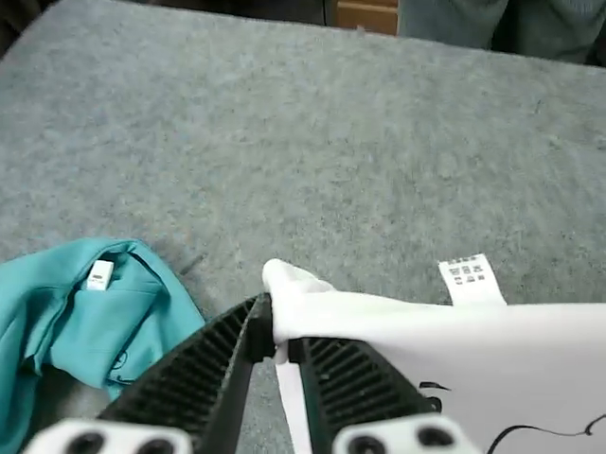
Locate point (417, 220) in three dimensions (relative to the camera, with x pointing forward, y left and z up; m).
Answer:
(0.281, -0.080, 0.001)

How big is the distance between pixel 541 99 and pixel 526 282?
13.5 cm

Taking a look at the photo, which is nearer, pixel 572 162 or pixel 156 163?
pixel 572 162

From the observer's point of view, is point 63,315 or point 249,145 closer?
point 63,315

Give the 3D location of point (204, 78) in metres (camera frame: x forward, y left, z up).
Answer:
(0.351, 0.073, 0.116)

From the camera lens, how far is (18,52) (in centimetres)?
39.2

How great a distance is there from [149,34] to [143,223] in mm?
181

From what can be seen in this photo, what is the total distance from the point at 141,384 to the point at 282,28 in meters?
0.34

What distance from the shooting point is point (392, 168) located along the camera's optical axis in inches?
11.73

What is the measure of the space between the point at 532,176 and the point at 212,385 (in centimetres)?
26.7

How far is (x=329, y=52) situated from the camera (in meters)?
0.34

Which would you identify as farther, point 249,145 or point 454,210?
point 249,145

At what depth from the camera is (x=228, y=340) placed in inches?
4.17

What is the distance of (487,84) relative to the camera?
31.4 cm

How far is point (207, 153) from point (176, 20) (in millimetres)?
144

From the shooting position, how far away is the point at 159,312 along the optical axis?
0.873 ft

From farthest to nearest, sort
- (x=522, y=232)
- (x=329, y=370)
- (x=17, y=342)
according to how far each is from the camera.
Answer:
(x=522, y=232), (x=17, y=342), (x=329, y=370)

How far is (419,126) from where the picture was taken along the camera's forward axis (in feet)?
1.01

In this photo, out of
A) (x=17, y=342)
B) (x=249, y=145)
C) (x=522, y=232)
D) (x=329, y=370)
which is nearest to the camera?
(x=329, y=370)

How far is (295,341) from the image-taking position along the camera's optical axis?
118 millimetres

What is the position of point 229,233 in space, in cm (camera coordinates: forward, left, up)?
(29.5, 4.4, -0.7)

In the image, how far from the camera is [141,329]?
25.4 centimetres

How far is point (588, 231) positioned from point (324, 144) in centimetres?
17.6
